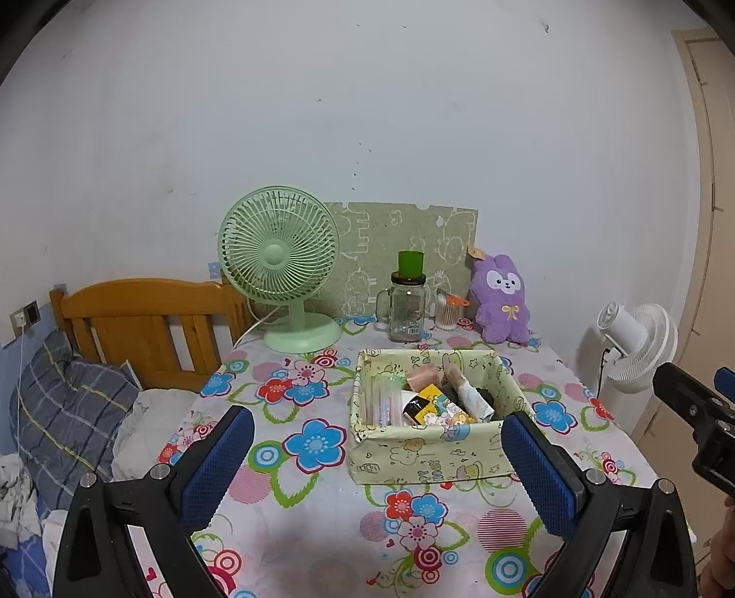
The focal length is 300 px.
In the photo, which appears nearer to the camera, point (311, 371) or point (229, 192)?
point (311, 371)

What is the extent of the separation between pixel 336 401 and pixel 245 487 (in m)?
0.20

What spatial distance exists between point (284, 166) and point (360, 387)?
0.55 meters

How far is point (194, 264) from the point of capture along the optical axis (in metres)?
0.70

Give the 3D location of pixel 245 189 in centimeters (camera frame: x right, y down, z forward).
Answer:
(-29.2, -26.8, 64.5)

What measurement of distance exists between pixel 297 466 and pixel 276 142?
655 mm

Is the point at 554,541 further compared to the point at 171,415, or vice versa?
the point at 171,415

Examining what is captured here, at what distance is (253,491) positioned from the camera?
0.27 m

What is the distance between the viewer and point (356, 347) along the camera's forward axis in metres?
0.60

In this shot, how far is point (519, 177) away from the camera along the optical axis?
638 millimetres

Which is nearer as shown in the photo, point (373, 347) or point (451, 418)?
point (451, 418)

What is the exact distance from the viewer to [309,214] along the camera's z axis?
0.46 meters

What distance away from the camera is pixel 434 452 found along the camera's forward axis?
0.26 m

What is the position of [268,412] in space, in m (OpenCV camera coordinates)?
(-0.150, 0.167, 0.405)

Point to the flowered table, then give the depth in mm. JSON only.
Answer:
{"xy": [324, 542], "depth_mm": 218}

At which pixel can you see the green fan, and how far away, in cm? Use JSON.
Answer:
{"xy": [278, 256], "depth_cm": 46.7}

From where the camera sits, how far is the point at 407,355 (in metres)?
0.39

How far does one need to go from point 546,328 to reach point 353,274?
584 mm

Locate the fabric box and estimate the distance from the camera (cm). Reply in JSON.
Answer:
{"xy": [436, 450], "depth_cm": 26.3}

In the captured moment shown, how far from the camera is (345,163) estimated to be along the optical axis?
63.5 cm
